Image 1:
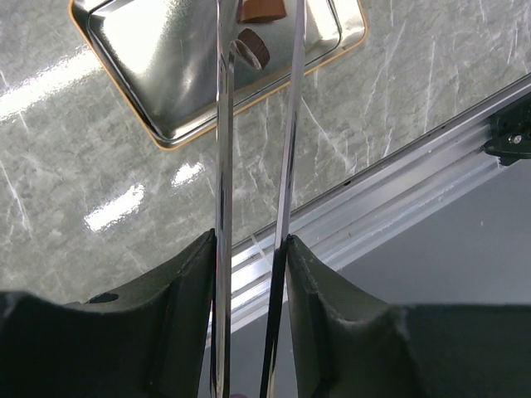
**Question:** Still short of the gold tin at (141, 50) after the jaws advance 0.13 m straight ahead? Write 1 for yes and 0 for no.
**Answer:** 1

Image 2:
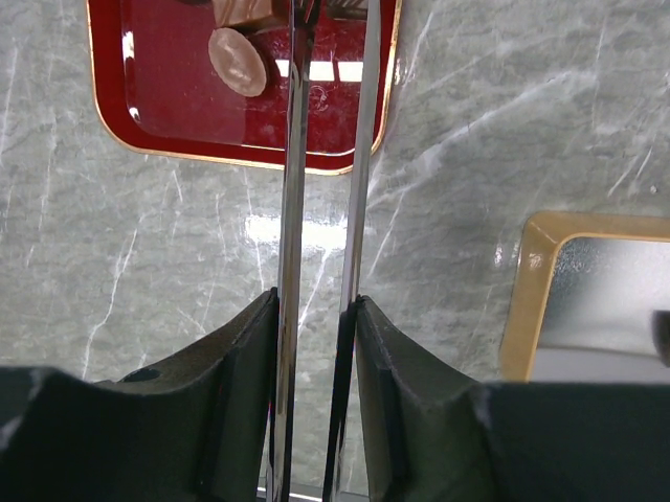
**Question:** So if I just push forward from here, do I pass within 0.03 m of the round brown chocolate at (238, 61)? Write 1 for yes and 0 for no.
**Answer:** 0

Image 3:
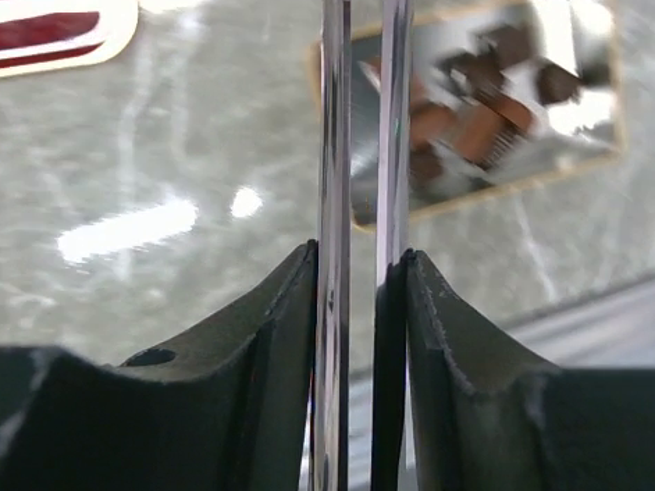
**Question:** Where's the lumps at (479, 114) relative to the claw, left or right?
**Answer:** Right, no doubt.

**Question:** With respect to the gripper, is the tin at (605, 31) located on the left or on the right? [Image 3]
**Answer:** For the tin at (605, 31), it's right.

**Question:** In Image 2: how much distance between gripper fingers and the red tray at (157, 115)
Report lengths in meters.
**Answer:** 0.175 m away.

